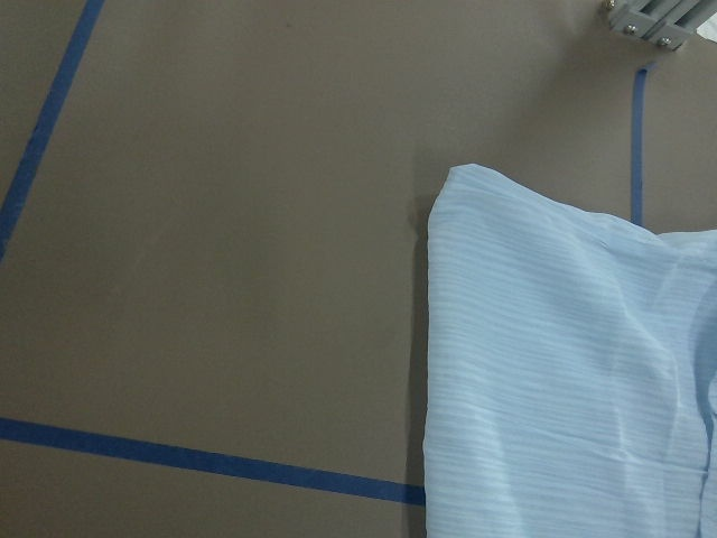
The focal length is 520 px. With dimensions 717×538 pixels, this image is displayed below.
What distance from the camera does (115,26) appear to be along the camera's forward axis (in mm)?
325

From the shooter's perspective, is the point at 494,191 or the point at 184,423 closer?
the point at 184,423

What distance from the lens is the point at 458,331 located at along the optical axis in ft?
1.017

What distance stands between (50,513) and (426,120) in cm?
31.5

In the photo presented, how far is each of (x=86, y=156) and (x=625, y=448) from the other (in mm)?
371

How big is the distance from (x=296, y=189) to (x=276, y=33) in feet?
0.375

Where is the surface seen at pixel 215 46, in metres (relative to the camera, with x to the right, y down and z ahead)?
(-0.093, -0.146, 0.337)

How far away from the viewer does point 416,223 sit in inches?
13.35

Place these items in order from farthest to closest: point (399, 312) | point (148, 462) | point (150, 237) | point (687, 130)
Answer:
point (687, 130)
point (399, 312)
point (150, 237)
point (148, 462)

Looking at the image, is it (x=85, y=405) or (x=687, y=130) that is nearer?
(x=85, y=405)

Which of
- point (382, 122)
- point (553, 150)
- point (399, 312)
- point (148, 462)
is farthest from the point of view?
point (553, 150)

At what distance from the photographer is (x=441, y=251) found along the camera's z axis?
0.320 metres

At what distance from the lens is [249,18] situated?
0.349m

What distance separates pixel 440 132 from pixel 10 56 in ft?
0.883

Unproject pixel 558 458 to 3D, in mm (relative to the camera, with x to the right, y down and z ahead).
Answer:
(121, 113, 315)

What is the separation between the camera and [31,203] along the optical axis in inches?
11.24

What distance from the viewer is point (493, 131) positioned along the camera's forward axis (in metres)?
0.371

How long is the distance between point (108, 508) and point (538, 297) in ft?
0.887

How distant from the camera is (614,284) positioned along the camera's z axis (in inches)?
13.44

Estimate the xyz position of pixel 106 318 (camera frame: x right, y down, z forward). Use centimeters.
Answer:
(-13.5, 2.5, 27.9)

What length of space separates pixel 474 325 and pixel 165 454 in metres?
0.186

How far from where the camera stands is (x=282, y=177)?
12.74 inches

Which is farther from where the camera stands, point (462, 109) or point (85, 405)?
point (462, 109)
